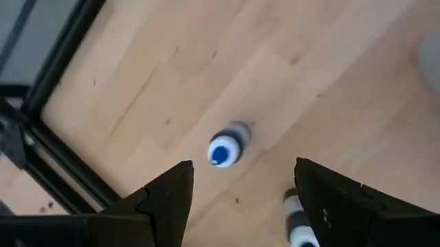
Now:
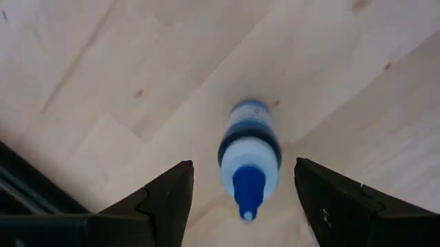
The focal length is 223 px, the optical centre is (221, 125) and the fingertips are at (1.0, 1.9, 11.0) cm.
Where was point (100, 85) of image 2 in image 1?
[144, 118]
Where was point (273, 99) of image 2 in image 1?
[250, 120]
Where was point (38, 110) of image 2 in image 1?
[105, 135]
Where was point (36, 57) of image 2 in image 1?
[107, 102]
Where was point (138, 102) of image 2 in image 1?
[167, 128]
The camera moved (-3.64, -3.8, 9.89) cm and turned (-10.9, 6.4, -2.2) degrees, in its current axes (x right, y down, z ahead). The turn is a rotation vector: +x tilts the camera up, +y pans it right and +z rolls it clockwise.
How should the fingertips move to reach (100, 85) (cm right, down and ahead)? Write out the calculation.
Match in image 1: (144, 118)
Lens distortion: small
Corrected for the turn = (144, 118) rotated by (10.9, -6.4, 2.2) degrees = (114, 70)
Disparity in y = 70 - 85 = -15 px
Pixels from centre = 70 - 125 = -55 px
Depth = (focal length * move down - pixels from centre * move ahead) / disparity = (223 * (-3.8) - (-55) * 9.89) / (-15) = (-847.4 - (-543.95)) / (-15) = -303.45 / (-15) = 20.2 cm
Right of the camera ≈ -11.1 cm
Down from the camera ≈ -3.7 cm
From the fingertips = (right, down, depth) - fingertips = (-11.1, -3.7, 20.2) - (1.0, 1.9, 11.0) = (-12.1, -5.6, 9.2) cm
Would the fingertips close on that exact spot? no
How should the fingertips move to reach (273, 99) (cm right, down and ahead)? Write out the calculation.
Match in image 1: (250, 120)
Lens distortion: small
Corrected for the turn = (250, 120) rotated by (10.9, -6.4, 2.2) degrees = (226, 78)
Disparity in x = 226 - 273 = -47 px
Pixels from centre = 226 - 221 = 5 px
Depth = (focal length * move right - pixels from centre * move ahead) / disparity = (223 * (-3.64) - 5 * 9.89) / (-47) = (-811.72 - 49.45) / (-47) = -861.17 / (-47) = 18.3 cm
Right of the camera = (x - centre x) * depth / focal length = (273 - 221) * 18.3 / 223 = 4.3 cm
Down from the camera = (y - centre y) * depth / focal length = (99 - 125) * 18.3 / 223 = -2.1 cm
From the fingertips = (right, down, depth) - fingertips = (4.3, -2.1, 18.3) - (1.0, 1.9, 11.0) = (3.3, -4.0, 7.3) cm
Would the fingertips close on that exact spot? no
